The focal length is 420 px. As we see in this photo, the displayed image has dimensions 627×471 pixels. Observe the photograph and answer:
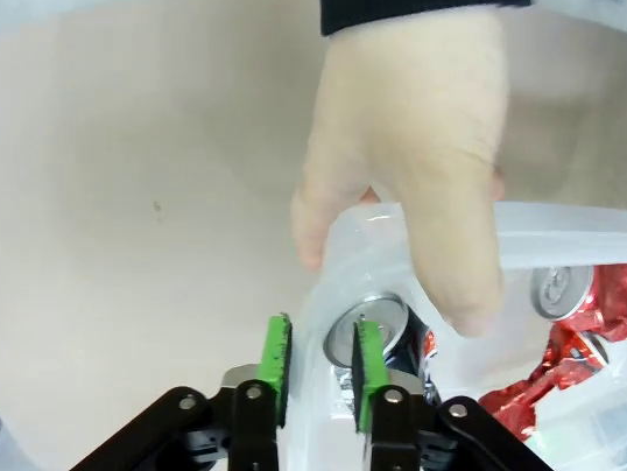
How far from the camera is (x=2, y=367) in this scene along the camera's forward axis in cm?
40.5

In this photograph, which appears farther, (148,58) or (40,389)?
(40,389)

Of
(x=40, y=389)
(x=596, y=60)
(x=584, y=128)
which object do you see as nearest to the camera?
(x=596, y=60)

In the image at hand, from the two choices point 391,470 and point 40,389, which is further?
point 40,389

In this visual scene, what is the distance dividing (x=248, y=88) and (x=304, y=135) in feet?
0.191

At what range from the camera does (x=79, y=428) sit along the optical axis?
0.459 metres

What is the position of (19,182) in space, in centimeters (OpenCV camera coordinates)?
(-26.3, -4.9, 31.3)

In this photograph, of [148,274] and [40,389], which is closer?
[148,274]

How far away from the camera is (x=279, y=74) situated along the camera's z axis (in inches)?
11.97

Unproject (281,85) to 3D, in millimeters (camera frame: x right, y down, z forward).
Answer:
(-24, -114, 308)

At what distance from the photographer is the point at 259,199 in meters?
0.349

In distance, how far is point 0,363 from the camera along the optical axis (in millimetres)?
402

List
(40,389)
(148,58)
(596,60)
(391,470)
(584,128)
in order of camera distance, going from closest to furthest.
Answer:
(391,470) → (148,58) → (596,60) → (584,128) → (40,389)

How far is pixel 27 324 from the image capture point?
0.381 m

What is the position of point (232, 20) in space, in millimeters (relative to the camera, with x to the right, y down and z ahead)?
(-59, -159, 281)

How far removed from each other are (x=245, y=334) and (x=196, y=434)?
0.315 metres

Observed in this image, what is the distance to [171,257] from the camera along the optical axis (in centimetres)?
36.4

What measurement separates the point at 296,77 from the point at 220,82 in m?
0.058

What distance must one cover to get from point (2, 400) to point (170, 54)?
0.497m

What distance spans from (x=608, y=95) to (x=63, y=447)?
802mm

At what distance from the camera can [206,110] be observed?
12.20 inches

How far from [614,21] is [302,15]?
320mm

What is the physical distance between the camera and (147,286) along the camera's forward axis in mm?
374
